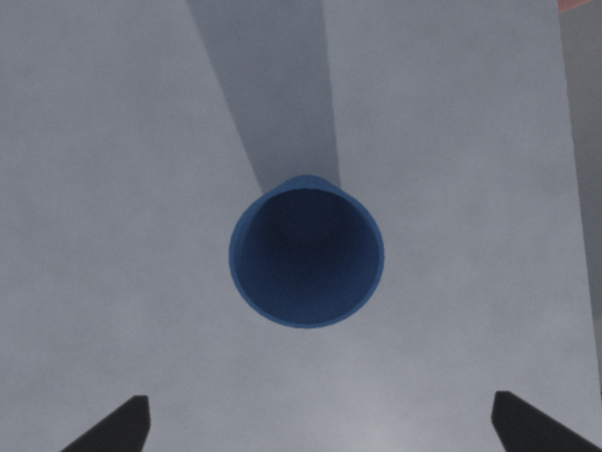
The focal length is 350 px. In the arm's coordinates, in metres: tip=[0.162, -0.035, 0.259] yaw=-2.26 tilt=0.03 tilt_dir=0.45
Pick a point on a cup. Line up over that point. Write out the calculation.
Cup: at (306, 254)
Where the gripper would land: (313, 207)
Offset right in the image ≈ -0.005 m
Offset up in the image ≈ -0.034 m
Image right, in the arm's axes = (cos(yaw), sin(yaw)) = (cos(-2.26), sin(-2.26)) = (-0.636, -0.772)
Image up, in the arm's axes = (-sin(yaw), cos(yaw)) = (0.772, -0.636)
Move = offset right · image right + offset up · image up = -0.005 · (-0.636, -0.772) + (-0.034) · (0.772, -0.636) = (-0.023, 0.025) m
New position = tip + move = (0.162, -0.035) + (-0.023, 0.025) = (0.139, -0.010) m
Length of the move = √((-0.023)² + 0.025²) = 0.034 m
Lined up before the move (within 0.02 m)? 0.034 ≥ 0.02, so no
